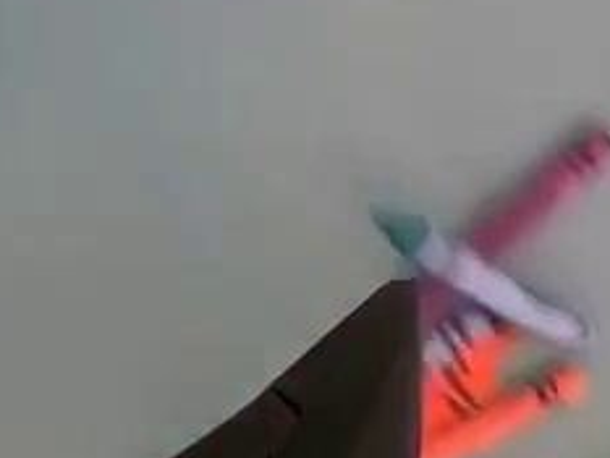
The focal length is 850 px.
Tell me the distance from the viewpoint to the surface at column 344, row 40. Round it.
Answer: 7 inches
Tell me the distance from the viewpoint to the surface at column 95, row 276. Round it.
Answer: 7 inches
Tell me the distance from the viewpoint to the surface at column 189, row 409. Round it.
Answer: 8 inches
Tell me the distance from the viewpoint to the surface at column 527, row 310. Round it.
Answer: 8 inches
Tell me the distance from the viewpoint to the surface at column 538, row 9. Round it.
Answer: 7 inches
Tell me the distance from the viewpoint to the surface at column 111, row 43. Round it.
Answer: 6 inches
